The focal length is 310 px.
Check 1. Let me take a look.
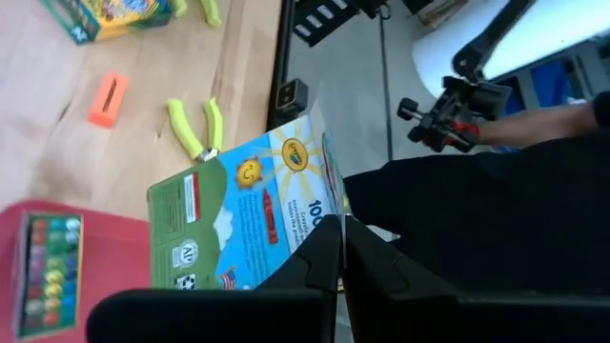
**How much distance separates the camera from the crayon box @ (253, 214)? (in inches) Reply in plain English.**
Measured from the camera, the crayon box @ (253, 214) is 5.3 inches away.

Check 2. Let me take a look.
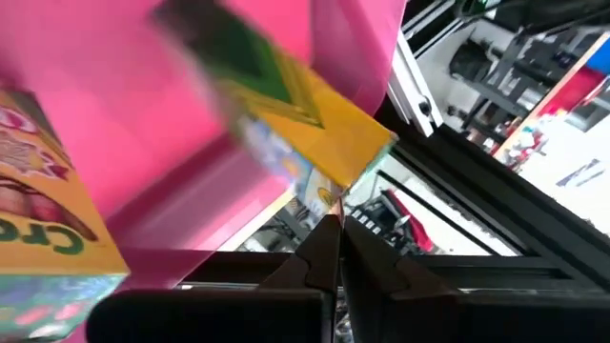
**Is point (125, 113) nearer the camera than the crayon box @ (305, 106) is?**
nope

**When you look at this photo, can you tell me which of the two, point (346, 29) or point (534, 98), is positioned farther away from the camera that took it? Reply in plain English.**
Checking point (346, 29) against point (534, 98), the farther from the camera turns out to be point (534, 98).

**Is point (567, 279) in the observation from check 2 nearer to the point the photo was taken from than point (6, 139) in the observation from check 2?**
nope

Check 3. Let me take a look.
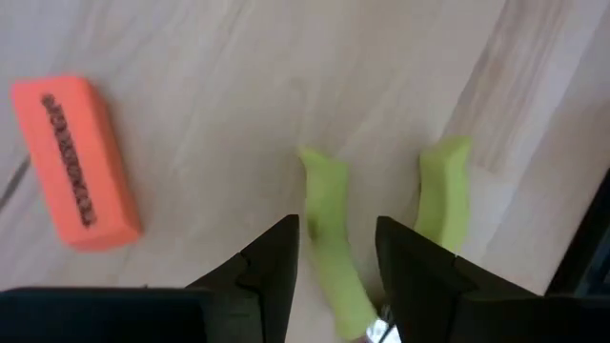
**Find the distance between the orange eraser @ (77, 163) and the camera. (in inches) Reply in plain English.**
The estimated depth of the orange eraser @ (77, 163) from the camera is 3.9 inches.

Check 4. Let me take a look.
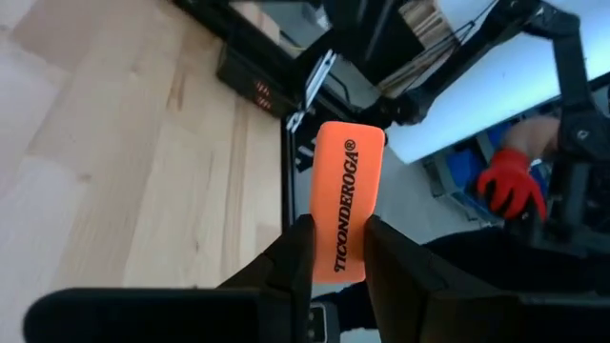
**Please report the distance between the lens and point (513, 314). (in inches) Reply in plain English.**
The camera's distance to point (513, 314) comes out to 1.5 inches.

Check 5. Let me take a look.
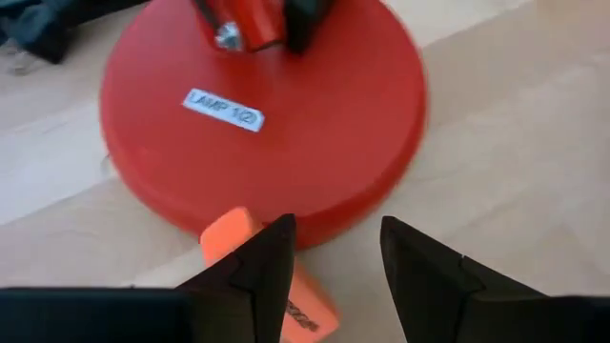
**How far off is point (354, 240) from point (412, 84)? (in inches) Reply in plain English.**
The vector from point (412, 84) to point (354, 240) has a length of 2.8 inches.

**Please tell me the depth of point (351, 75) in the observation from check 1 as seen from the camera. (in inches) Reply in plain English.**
In camera coordinates, point (351, 75) in the observation from check 1 has a depth of 92.4 inches.

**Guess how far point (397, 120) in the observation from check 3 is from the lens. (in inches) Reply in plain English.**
The distance between the lens and point (397, 120) in the observation from check 3 is 5.0 inches.

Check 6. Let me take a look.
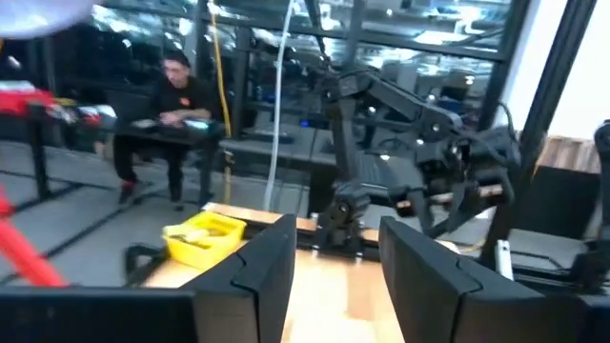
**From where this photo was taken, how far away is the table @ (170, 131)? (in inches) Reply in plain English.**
The distance from the camera to the table @ (170, 131) is 81.3 inches.

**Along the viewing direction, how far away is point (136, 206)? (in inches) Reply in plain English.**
From the viewpoint of this photo, point (136, 206) is 106.3 inches away.

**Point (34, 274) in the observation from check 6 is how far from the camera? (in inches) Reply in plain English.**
Along the camera's viewing axis, point (34, 274) in the observation from check 6 is 12.8 inches out.

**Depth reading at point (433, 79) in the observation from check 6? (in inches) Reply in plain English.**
The depth of point (433, 79) in the observation from check 6 is 139.2 inches.

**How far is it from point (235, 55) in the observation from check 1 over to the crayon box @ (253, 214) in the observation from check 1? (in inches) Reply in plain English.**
Point (235, 55) in the observation from check 1 and the crayon box @ (253, 214) in the observation from check 1 are 15.7 inches apart.

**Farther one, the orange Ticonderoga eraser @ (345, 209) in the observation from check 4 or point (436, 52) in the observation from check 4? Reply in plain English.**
Between the orange Ticonderoga eraser @ (345, 209) in the observation from check 4 and point (436, 52) in the observation from check 4, the one lying at greater depth is point (436, 52) in the observation from check 4.

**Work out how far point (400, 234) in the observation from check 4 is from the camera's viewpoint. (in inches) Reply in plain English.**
Seen from the camera, point (400, 234) in the observation from check 4 lies at a depth of 3.5 inches.

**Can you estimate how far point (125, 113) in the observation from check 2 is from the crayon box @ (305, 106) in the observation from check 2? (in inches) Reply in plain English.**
A straight line from the crayon box @ (305, 106) in the observation from check 2 to point (125, 113) in the observation from check 2 would be 4.4 inches long.

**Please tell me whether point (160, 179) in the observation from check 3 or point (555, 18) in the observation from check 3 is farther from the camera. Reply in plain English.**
Of point (160, 179) in the observation from check 3 and point (555, 18) in the observation from check 3, the one farther from the camera is point (555, 18) in the observation from check 3.

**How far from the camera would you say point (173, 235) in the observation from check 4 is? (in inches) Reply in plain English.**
Along the camera's viewing axis, point (173, 235) in the observation from check 4 is 12.2 inches out.

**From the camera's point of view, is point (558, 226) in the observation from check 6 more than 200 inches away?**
nope

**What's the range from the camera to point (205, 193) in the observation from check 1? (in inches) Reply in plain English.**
From where the picture was taken, point (205, 193) in the observation from check 1 is about 5.9 inches away.

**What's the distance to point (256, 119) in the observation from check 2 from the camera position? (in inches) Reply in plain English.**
The estimated depth of point (256, 119) in the observation from check 2 from the camera is 4.4 inches.

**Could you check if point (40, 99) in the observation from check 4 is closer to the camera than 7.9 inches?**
nope

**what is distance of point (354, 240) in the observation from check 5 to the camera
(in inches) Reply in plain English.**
The camera sees point (354, 240) in the observation from check 5 at a depth of 5.3 inches.

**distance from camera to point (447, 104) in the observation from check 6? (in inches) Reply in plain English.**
The z-distance from the camera to point (447, 104) in the observation from check 6 is 141.1 inches.

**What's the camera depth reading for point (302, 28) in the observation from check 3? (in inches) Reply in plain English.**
The picture puts point (302, 28) in the observation from check 3 at a depth of 4.5 inches.

